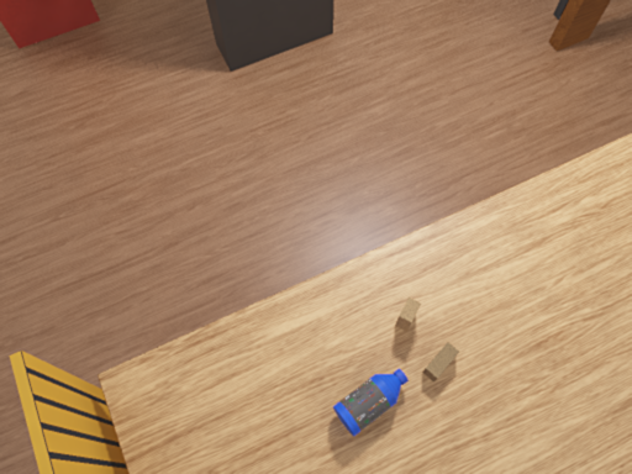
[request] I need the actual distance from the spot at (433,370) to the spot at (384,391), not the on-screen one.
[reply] 11 centimetres
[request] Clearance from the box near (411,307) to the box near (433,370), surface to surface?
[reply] 7 centimetres
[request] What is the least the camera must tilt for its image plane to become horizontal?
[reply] 24 degrees
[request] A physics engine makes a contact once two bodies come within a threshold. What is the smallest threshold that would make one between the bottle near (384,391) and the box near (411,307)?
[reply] 9 centimetres
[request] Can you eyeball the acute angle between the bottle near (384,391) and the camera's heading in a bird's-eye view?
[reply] 55 degrees
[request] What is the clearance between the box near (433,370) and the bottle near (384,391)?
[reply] 4 centimetres
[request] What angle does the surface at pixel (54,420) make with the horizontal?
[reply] 90 degrees
